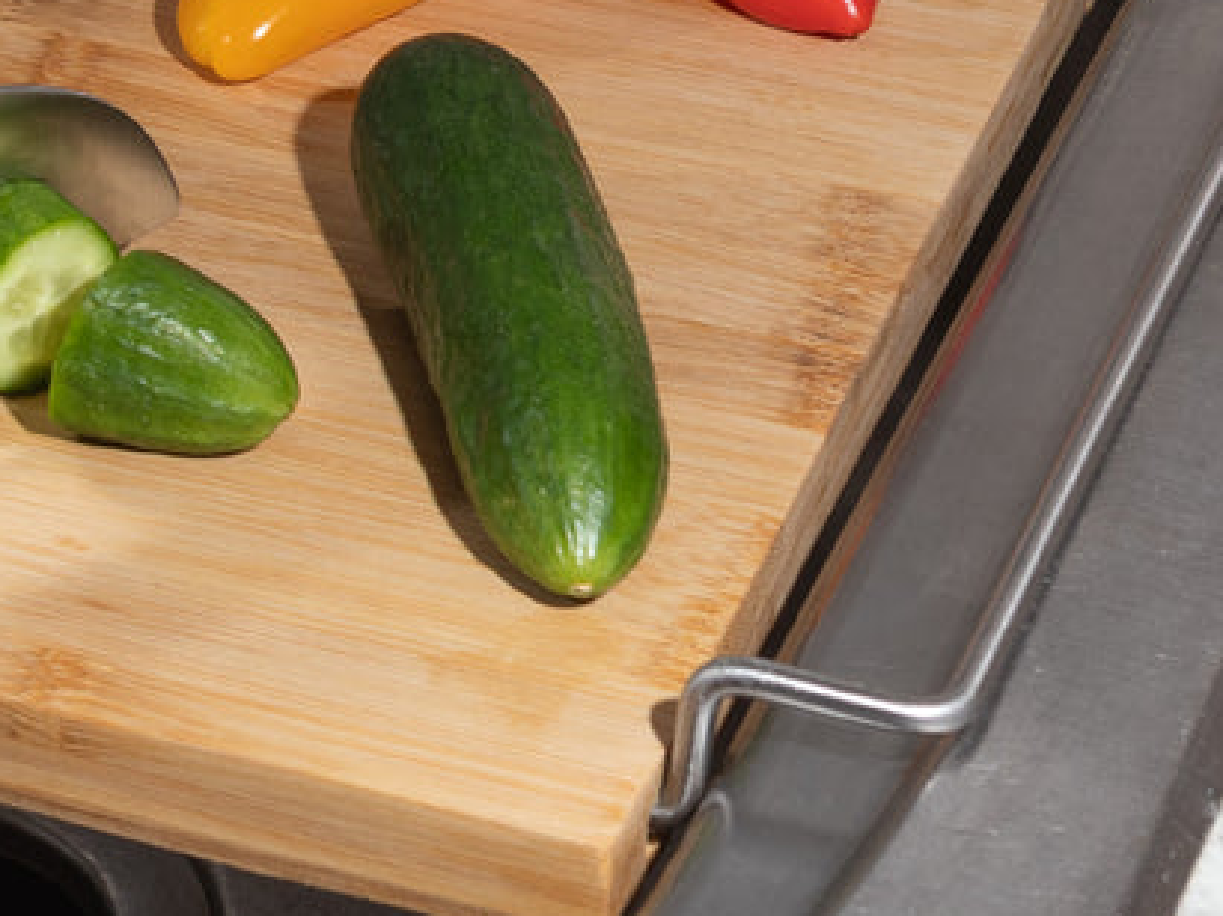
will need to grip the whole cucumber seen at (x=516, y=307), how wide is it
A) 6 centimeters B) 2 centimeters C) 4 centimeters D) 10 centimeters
C
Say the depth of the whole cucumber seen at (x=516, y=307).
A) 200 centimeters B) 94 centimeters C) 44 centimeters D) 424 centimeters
B
